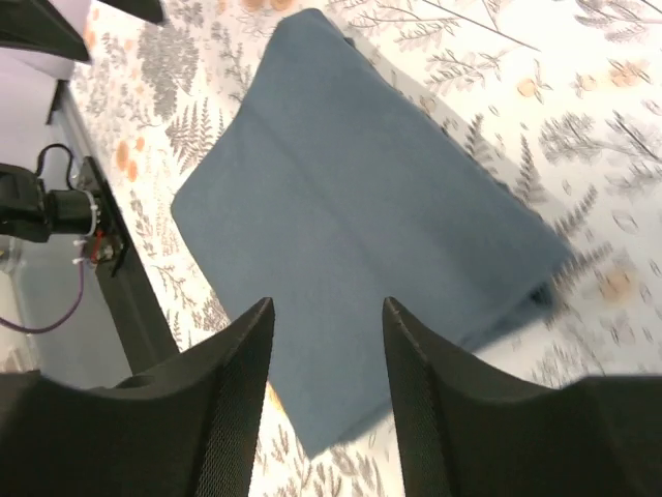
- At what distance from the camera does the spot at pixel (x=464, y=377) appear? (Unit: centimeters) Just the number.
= 7.7
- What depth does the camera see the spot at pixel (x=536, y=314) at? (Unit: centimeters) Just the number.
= 19.7
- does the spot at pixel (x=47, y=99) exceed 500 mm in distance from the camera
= Yes
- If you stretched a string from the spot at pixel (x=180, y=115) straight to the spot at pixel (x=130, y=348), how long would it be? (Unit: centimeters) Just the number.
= 30.7
